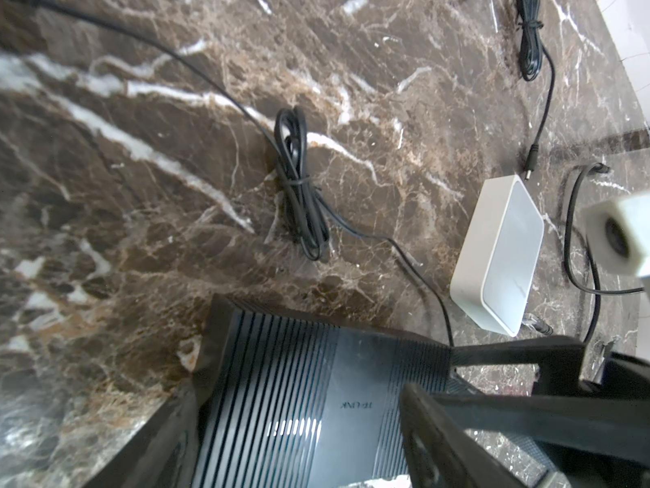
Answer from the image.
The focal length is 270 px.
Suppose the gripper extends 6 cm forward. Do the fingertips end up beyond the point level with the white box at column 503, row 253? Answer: No
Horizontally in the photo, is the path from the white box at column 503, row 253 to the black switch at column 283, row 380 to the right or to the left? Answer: left
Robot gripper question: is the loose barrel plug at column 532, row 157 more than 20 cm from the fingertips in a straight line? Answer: Yes
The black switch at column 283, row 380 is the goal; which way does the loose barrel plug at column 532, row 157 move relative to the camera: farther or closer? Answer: closer
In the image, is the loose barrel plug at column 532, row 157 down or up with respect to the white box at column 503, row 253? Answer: up
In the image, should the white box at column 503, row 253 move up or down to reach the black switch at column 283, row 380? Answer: down
